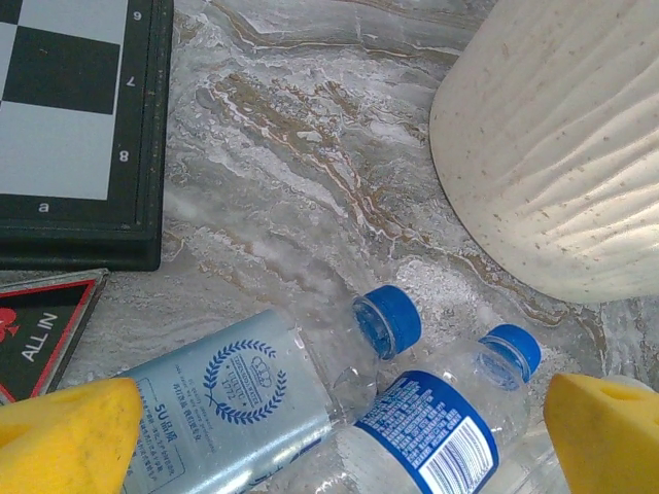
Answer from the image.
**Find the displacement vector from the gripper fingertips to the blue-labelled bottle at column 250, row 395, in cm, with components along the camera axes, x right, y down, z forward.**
(-3.0, 1.6, 4.6)

